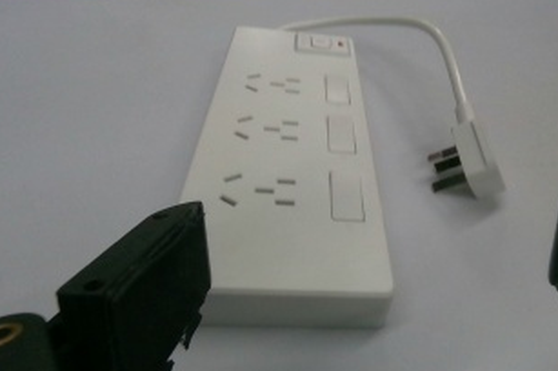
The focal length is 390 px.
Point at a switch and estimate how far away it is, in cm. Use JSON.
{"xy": [344, 180], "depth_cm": 18.0}
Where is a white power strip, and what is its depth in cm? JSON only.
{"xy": [282, 182], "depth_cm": 17.4}
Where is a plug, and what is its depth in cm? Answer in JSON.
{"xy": [464, 162], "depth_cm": 19.8}
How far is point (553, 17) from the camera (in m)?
0.466
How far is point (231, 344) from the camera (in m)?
0.144
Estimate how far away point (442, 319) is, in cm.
16.2
